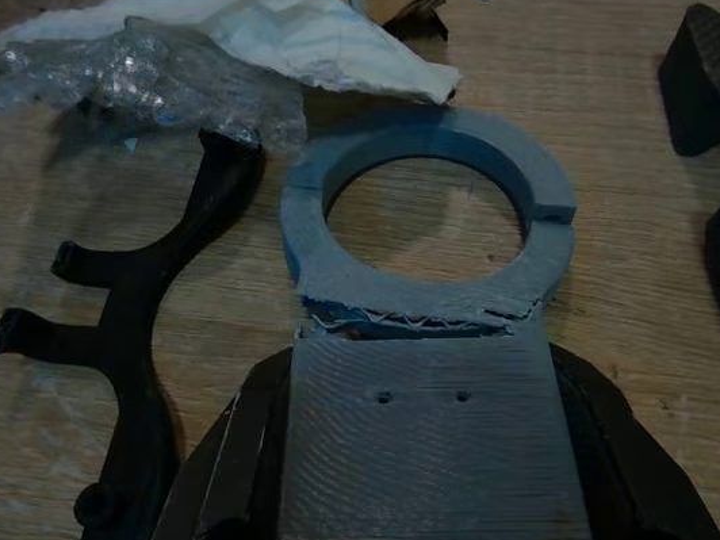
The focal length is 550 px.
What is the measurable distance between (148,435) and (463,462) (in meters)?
0.07

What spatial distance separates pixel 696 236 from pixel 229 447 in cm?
12.0

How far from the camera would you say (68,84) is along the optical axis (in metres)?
0.13

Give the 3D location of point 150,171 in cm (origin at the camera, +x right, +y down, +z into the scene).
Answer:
(-5.8, -2.7, 15.4)

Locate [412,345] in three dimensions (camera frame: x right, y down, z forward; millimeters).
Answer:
(8, 12, 87)

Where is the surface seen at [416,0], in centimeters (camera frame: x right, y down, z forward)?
(1.6, -7.6, 15.5)

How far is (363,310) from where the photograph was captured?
0.10m

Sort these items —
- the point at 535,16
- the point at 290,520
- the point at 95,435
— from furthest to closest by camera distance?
the point at 535,16, the point at 95,435, the point at 290,520

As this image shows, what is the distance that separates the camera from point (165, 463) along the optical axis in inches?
4.15

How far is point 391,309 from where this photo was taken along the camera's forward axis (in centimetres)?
9.8

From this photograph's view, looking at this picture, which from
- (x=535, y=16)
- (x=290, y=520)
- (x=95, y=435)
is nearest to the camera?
(x=290, y=520)

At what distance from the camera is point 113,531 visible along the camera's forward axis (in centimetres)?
9.8

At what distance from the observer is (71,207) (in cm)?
14.8

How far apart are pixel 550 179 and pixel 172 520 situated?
4.01 inches

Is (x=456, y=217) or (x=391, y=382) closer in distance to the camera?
(x=391, y=382)

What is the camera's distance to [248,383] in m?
0.08

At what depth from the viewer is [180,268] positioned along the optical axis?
0.438 feet

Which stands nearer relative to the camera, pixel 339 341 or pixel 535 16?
pixel 339 341

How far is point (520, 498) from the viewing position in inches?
2.76

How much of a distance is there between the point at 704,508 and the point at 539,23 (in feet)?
0.51

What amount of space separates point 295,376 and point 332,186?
0.06m
